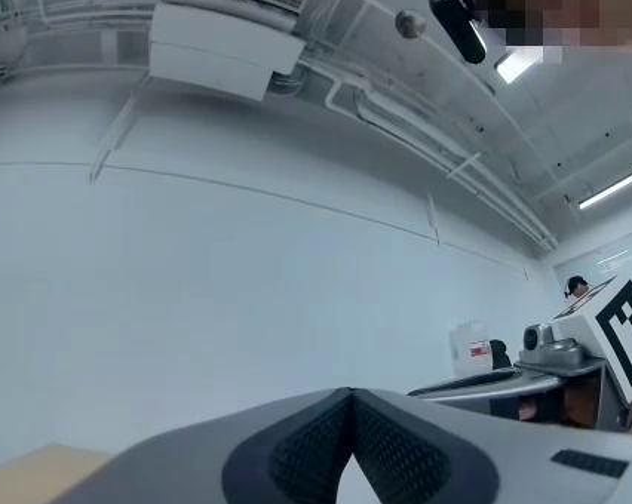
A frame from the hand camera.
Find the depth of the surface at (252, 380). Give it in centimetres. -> 95
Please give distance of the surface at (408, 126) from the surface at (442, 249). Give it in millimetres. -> 1185
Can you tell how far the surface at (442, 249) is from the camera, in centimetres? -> 197
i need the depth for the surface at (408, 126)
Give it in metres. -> 1.70
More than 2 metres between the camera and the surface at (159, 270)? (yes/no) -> No.
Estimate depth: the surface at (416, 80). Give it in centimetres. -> 200
